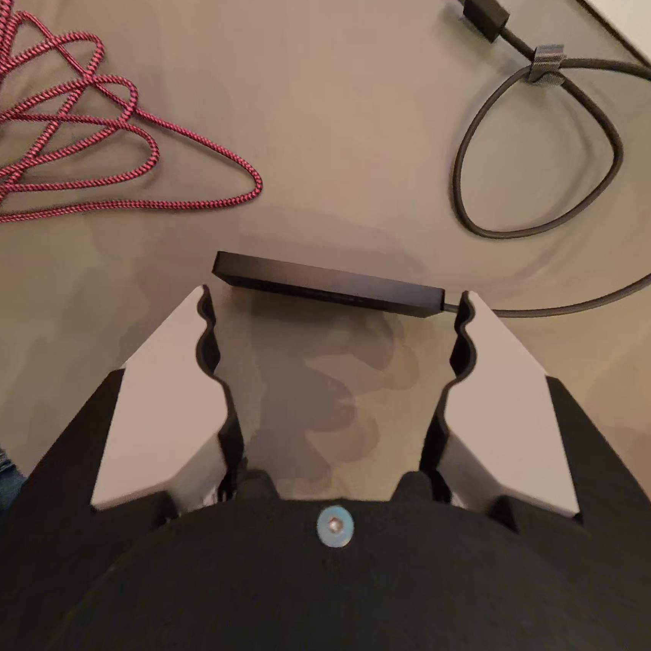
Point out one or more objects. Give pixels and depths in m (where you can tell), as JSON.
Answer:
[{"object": "loose pink cable", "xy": [87, 139]}, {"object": "black hub", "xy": [324, 286], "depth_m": 0.140}]

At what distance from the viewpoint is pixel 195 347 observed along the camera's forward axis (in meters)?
0.094

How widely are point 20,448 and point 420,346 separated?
22.1 cm

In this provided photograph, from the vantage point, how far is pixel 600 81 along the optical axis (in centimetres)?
16.6

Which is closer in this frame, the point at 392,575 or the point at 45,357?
the point at 392,575

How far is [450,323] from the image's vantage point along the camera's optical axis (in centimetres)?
16.7

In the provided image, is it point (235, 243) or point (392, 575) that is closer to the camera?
point (392, 575)

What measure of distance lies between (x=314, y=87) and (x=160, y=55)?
90 mm

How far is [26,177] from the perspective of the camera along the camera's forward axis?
174mm

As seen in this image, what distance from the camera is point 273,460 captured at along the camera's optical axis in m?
0.169

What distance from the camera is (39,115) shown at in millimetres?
164

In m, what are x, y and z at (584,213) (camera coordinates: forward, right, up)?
(0.166, 0.146, 0.063)

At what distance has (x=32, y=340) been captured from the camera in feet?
0.566

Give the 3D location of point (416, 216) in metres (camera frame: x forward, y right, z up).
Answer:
(0.169, 0.051, 0.061)

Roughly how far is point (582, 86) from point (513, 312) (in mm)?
139

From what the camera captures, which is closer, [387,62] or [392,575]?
[392,575]

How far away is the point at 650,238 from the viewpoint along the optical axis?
164 millimetres

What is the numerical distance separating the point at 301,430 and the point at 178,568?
0.407 ft
